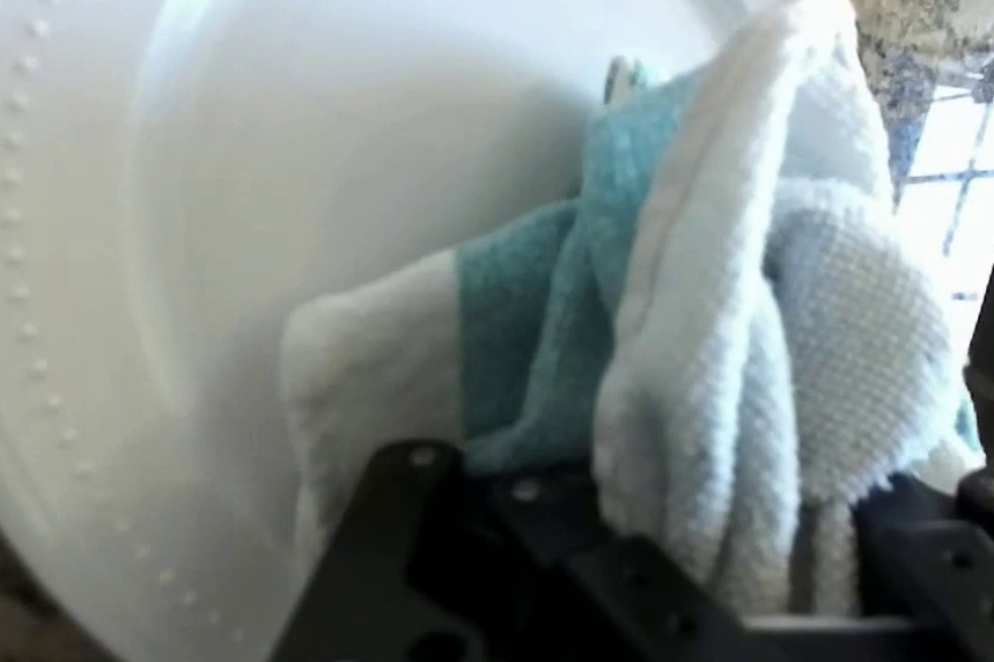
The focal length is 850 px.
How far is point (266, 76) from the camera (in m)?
0.13
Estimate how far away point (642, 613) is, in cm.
8.8
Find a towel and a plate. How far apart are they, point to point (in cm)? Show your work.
Towel: at (685, 333), depth ≈ 9.9 cm
Plate: at (238, 105), depth ≈ 13.3 cm
Difference in the image plane ≈ 7.5 cm
Depth difference = 13.3 − 9.9 = 3.4 cm
Distance = √(difference in the image plane² + depth difference²) = √(7.5² + 3.4²) = 8.2 cm
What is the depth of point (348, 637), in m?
0.09
